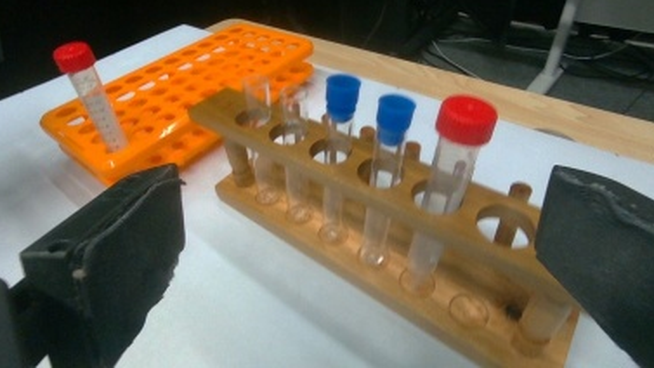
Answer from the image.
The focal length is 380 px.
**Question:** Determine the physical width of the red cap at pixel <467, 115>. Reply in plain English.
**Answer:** The real-world width of the red cap at pixel <467, 115> is close to 2 centimeters.

